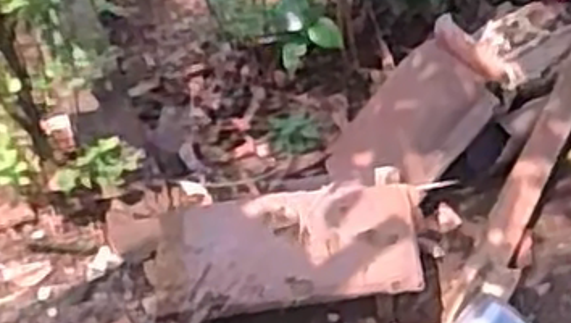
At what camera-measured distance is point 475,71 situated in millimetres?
1788

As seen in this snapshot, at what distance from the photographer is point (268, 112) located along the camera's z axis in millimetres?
2065

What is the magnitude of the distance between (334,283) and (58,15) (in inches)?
23.18

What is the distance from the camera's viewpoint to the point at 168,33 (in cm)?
247.3

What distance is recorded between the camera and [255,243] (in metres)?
1.615

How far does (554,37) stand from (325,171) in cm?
51.6

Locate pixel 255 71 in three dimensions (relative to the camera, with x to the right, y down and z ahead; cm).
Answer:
(-6.1, -18.8, 215.4)

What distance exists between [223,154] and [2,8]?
550mm

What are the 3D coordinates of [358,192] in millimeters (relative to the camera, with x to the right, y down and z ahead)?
(123, 52, 1682)

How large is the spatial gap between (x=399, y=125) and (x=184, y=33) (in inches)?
31.97

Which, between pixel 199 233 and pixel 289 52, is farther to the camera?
pixel 289 52

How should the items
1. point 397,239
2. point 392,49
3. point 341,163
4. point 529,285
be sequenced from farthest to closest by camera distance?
1. point 392,49
2. point 341,163
3. point 529,285
4. point 397,239

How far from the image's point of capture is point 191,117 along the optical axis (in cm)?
208.9

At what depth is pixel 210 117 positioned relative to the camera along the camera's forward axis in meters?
2.086

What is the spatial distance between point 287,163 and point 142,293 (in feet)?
1.241

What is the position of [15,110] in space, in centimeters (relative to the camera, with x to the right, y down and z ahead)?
(-45.9, -8.5, 180.0)

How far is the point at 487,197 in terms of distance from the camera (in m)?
1.829

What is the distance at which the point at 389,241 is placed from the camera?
1.588 m

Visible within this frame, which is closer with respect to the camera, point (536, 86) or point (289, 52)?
point (536, 86)

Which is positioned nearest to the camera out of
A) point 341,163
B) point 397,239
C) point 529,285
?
point 397,239

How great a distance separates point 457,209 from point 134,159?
0.593m

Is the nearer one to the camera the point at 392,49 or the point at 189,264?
the point at 189,264

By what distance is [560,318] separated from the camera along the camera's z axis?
168.6 centimetres
